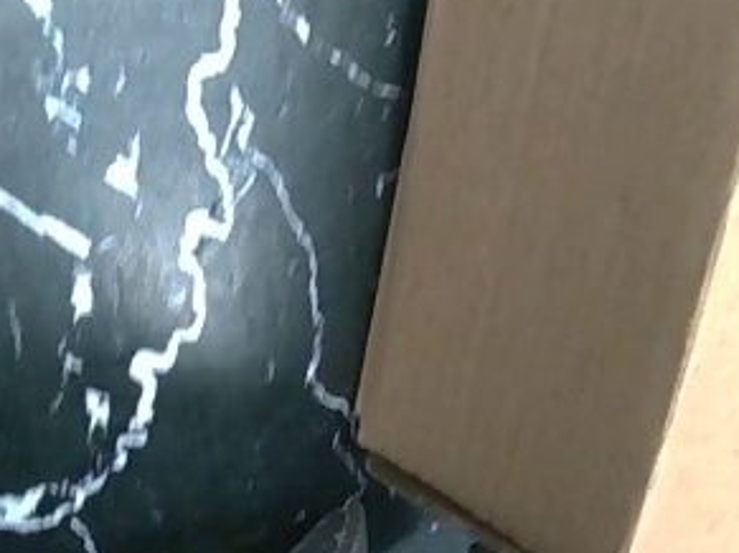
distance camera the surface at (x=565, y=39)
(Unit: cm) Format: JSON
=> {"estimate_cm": 11.1}
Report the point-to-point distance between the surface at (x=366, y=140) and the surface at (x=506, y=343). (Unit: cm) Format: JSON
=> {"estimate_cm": 3.5}
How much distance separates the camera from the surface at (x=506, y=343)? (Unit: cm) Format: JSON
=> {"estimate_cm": 11.9}
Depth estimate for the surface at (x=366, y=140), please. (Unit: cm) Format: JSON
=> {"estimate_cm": 13.5}
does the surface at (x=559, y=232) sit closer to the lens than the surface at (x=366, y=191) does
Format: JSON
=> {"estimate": true}
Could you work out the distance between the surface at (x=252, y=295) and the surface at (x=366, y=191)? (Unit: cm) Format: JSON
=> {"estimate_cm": 2.1}
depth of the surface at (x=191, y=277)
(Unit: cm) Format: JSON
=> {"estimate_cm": 12.7}
